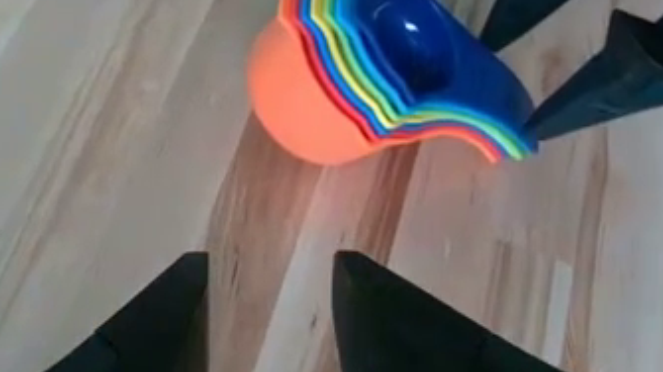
Prompt: Give me the range from the camera to the spot at (284, 179).
Response: 12.7 in.

Prompt: Give me the range from the camera to the spot at (115, 4).
Response: 13.4 in.

Prompt: Give me the range from the camera to the spot at (363, 24).
Response: 10.3 in.

Prompt: Give me the range from the camera to the spot at (64, 34).
Response: 12.8 in.

Prompt: Give me the range from the camera to the spot at (200, 321).
Response: 3.3 in.

Prompt: Give me the range from the camera to the spot at (274, 8).
Response: 14.3 in.

